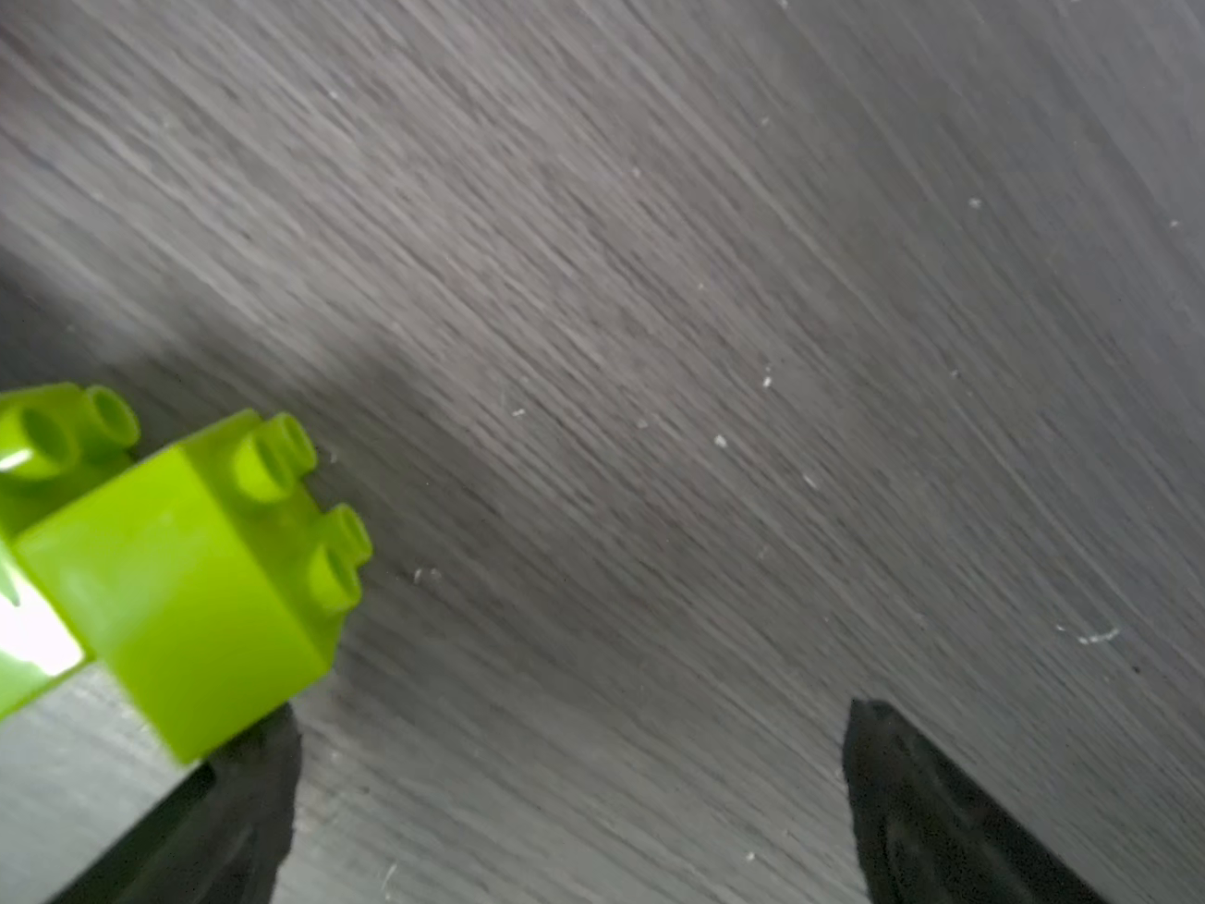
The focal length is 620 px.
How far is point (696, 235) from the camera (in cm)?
11.3
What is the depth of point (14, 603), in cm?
6.8
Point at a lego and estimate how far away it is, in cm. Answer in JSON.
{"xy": [193, 569], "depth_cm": 7.2}
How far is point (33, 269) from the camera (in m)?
0.091
